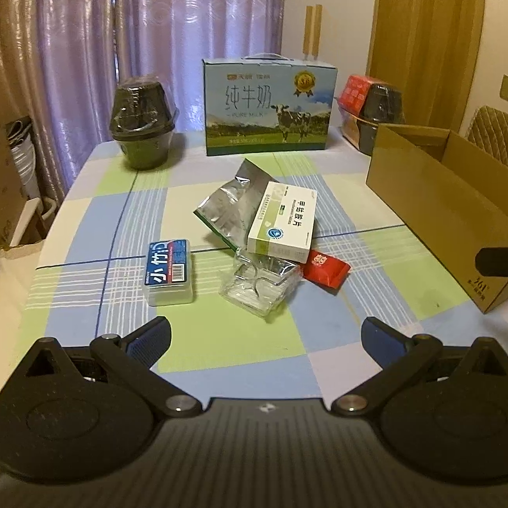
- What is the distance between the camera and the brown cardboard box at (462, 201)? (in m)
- ~0.322m.
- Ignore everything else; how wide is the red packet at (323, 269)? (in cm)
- ~4.9cm.
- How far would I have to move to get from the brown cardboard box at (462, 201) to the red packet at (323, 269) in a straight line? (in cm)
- ~21.1cm.
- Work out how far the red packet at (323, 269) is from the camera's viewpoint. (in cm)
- ~34.4cm.
